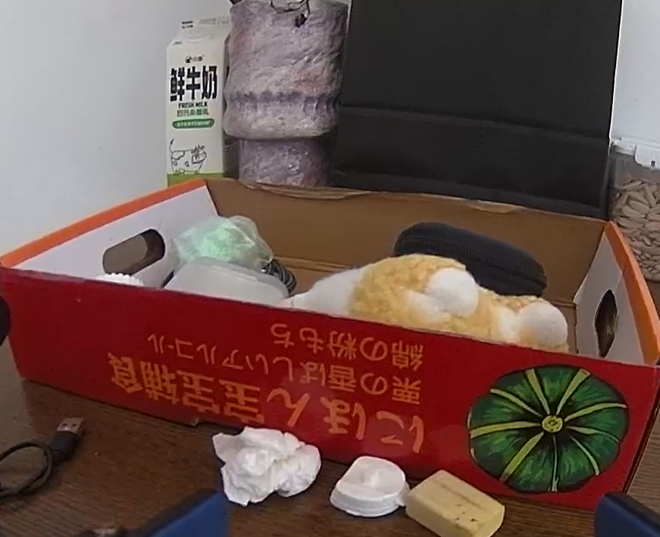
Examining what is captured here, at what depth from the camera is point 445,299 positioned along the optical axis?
0.654 ft

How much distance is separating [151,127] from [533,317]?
0.67 m

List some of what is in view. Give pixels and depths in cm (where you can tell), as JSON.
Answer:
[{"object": "dark zip case", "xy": [473, 254]}, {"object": "yellow block", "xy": [456, 510], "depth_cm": 17.9}, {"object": "red cardboard box", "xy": [299, 375], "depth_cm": 21.1}, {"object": "yellow-and-white plush toy", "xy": [443, 292], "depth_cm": 20.0}, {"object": "pale green mesh ball", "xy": [220, 243]}, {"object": "crumpled white tissue", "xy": [269, 463], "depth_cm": 19.7}]

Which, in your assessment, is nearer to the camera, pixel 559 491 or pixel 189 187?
pixel 559 491

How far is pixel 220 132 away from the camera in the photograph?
607 millimetres

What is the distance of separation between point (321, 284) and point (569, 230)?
0.659 ft

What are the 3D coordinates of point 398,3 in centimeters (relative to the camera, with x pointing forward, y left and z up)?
(48.0, -5.5, 24.8)

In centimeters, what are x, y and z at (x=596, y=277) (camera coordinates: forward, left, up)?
(33.4, -17.0, -0.2)

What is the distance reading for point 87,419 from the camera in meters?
0.25

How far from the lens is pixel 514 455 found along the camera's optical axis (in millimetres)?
190

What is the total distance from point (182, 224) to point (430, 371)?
28.1 cm

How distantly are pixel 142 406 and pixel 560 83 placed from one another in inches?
15.85

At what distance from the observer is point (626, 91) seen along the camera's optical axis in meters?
0.51

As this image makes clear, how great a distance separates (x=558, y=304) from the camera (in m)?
0.38

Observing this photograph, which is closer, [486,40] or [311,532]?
[311,532]

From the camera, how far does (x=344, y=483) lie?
0.653ft

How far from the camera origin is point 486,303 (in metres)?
0.21

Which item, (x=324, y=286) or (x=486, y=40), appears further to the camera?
(x=486, y=40)
